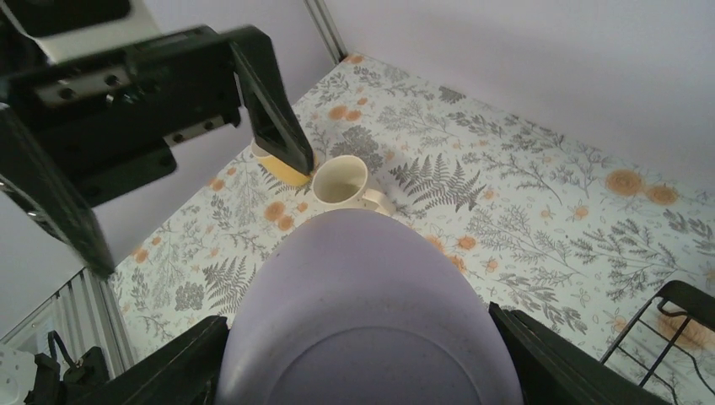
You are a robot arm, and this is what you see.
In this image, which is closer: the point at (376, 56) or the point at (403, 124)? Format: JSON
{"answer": "point at (403, 124)"}
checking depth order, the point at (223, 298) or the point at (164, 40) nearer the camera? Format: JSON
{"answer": "point at (164, 40)"}
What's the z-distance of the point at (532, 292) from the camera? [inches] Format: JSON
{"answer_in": 16.9}
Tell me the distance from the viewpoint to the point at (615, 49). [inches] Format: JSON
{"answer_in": 14.9}
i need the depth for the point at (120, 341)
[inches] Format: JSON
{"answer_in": 24.5}
